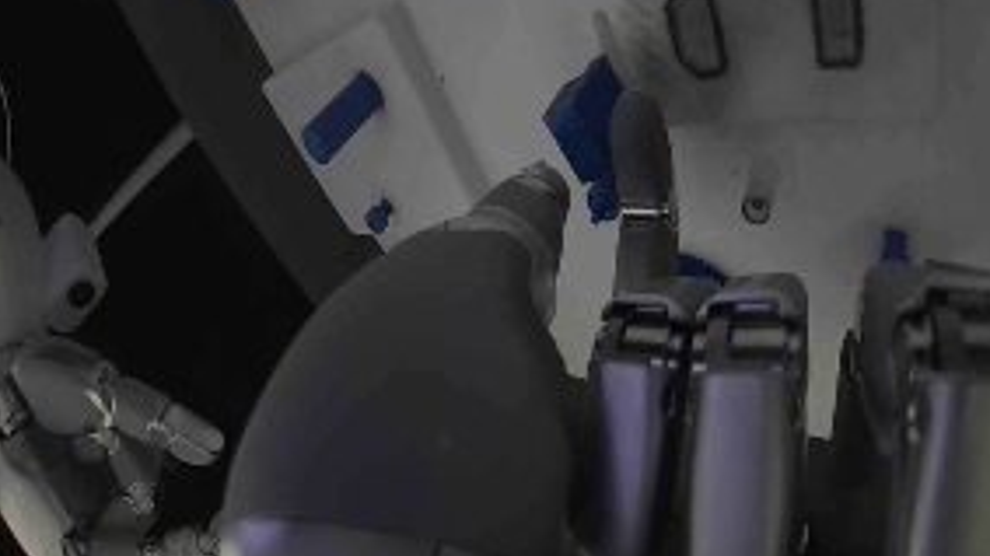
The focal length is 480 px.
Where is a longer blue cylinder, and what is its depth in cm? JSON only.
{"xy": [362, 99], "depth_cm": 19.4}
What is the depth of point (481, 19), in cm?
16.8
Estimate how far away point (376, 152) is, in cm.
23.4
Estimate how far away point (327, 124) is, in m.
0.182
